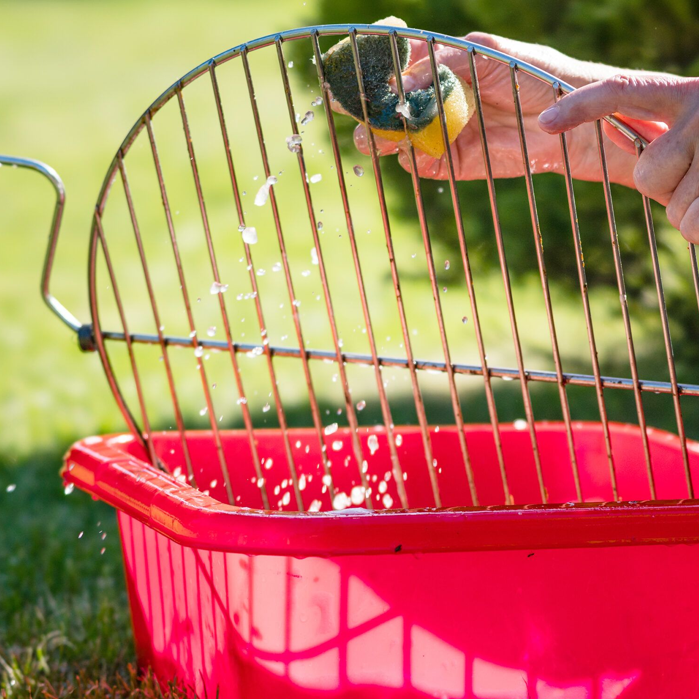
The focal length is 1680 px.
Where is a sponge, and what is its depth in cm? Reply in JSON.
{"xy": [388, 96], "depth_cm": 85.4}
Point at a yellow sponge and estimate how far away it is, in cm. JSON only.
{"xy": [433, 128], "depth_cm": 87.2}
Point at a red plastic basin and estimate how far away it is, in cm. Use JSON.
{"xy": [459, 590], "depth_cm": 83.1}
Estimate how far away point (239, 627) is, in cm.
85.3
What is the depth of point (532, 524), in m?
0.811
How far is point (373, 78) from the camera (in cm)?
85.3
